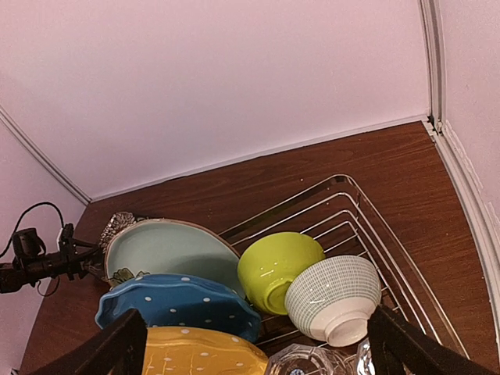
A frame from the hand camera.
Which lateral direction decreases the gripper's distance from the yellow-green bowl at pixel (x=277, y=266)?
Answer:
right
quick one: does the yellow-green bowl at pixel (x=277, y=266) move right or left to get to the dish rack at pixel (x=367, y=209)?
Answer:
right
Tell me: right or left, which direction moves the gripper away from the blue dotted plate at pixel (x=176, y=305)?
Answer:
right
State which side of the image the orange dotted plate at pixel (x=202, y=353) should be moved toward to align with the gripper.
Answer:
right
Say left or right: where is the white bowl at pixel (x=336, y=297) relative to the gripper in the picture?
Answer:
right
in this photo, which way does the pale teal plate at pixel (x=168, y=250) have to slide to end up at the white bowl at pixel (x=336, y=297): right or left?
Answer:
right
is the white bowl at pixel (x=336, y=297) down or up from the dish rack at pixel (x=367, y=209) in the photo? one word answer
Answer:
down
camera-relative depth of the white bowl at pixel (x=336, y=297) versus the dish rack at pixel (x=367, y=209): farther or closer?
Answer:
closer
